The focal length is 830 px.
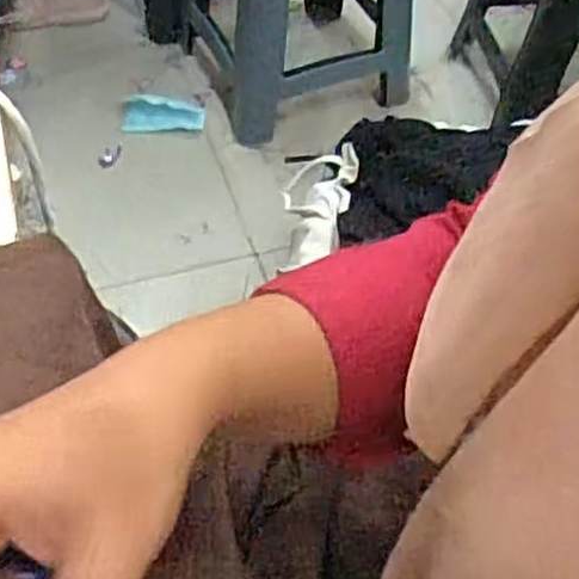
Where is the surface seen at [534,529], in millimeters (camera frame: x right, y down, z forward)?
(70, 69, 253)

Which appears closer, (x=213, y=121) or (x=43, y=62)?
(x=213, y=121)

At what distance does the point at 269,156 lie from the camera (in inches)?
60.45

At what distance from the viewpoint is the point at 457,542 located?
0.937ft

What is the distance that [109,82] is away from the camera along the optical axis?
1672 mm

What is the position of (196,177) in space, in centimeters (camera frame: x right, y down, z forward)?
(-17.3, -20.9, 153.0)

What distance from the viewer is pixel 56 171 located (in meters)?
1.475

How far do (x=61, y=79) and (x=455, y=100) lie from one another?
2.661ft

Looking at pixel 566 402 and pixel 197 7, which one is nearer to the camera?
pixel 566 402

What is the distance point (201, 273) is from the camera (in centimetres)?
135.1

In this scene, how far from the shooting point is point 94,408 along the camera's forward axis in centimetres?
25.4

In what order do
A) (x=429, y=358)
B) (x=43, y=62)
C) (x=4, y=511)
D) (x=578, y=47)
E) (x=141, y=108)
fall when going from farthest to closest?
(x=43, y=62)
(x=141, y=108)
(x=578, y=47)
(x=429, y=358)
(x=4, y=511)

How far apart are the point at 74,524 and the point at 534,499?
13.2 centimetres

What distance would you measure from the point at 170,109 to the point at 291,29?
29.7 centimetres

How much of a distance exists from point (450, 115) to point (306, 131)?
0.377 meters

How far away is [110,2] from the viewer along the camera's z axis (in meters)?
1.702

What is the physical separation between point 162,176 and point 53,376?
119.0cm

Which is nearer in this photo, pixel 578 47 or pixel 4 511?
pixel 4 511

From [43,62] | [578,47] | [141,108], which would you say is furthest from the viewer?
[43,62]

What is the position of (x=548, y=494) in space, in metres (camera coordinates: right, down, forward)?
(0.073, 0.058, 0.247)

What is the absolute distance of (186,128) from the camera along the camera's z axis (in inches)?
58.92

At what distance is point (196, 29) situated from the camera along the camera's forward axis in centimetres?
167.9

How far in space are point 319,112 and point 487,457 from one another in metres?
1.316
